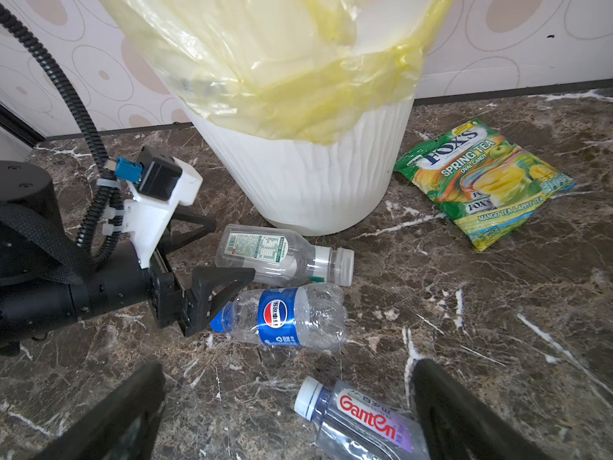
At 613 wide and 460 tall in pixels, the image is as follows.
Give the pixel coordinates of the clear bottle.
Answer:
[280,251]

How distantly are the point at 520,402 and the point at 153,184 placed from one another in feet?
1.22

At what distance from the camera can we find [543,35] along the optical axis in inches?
14.72

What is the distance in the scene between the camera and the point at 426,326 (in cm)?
29.1

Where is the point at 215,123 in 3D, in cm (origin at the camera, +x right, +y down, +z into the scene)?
(-5.4, -5.9, 14.8)

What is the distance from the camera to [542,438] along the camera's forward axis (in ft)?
0.79

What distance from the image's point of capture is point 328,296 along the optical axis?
26.4 centimetres

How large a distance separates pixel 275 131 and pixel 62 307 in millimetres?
204

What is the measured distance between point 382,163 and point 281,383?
9.76 inches

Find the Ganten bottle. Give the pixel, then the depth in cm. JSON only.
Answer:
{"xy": [359, 422], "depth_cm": 22.0}

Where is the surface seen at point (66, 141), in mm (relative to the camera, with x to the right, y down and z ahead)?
(-560, -194, 558)

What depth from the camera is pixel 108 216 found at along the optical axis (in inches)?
7.45

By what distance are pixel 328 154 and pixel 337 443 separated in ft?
0.73

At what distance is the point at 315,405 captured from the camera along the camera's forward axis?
9.33 inches

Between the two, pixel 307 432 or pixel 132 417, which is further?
pixel 307 432

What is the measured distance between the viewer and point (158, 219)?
0.689 ft

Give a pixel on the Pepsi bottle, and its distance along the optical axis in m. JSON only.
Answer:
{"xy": [280, 314], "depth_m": 0.260}

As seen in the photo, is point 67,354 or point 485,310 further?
point 67,354

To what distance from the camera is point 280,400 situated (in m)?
0.28

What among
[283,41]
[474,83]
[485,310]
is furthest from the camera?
[474,83]

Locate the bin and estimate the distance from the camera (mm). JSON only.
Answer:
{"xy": [319, 187], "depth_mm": 248}
